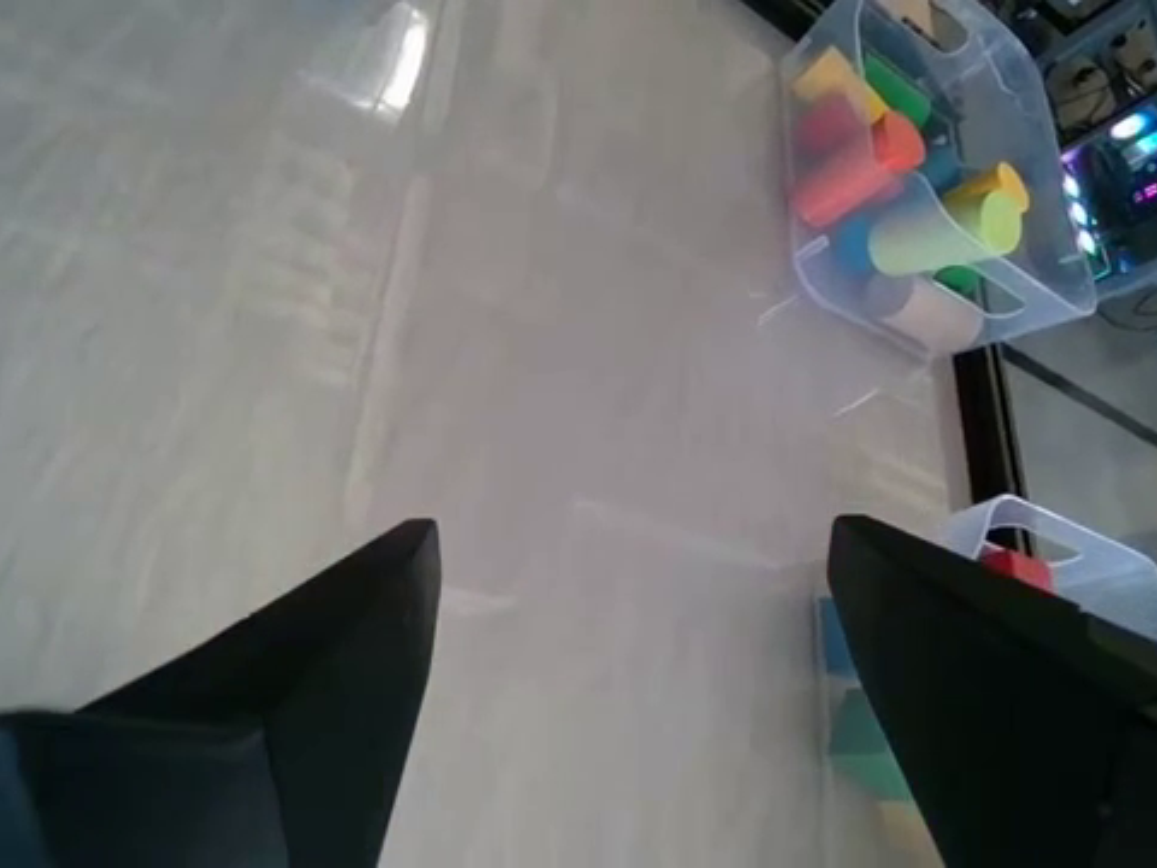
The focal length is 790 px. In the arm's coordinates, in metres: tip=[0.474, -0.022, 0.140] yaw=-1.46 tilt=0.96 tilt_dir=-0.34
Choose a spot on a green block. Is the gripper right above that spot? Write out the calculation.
Green block: pixel (864, 760)
Where the gripper would land: (324, 694)
Error right in the image ≈ 0.204 m
Error up in the image ≈ -0.010 m
Image right, in the arm's axes = (cos(yaw), sin(yaw)) = (cos(-1.46), sin(-1.46)) = (0.111, -0.994)
Image up, in the arm's axes = (-sin(yaw), cos(yaw)) = (0.994, 0.111)
Move = error right * image right + error up * image up = 0.204 * (0.111, -0.994) + (-0.010) * (0.994, 0.111) = (0.013, -0.204) m
Target = tip + move = (0.474, -0.022) + (0.013, -0.204) = (0.487, -0.226) m
Distance to move = sqrt(0.013^2 + (-0.204)^2) = 0.204 m
Lined up (within 0.02 m)? 0.204 >= 0.02, so no
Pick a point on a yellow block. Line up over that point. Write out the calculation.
Yellow block: pixel (827, 75)
Where the gripper would land: (324, 694)
Error right in the image ≈ 0.211 m
Error up in the image ≈ 0.329 m
Image right, in the arm's axes = (cos(yaw), sin(yaw)) = (cos(-1.46), sin(-1.46)) = (0.111, -0.994)
Image up, in the arm's axes = (-sin(yaw), cos(yaw)) = (0.994, 0.111)
Move = error right * image right + error up * image up = 0.211 * (0.111, -0.994) + 0.329 * (0.994, 0.111) = (0.350, -0.173) m
Target = tip + move = (0.474, -0.022) + (0.350, -0.173) = (0.824, -0.195) m
Distance to move = sqrt(0.350^2 + (-0.173)^2) = 0.390 m
Lined up before the move (within 0.02 m)? 0.390 >= 0.02, so no
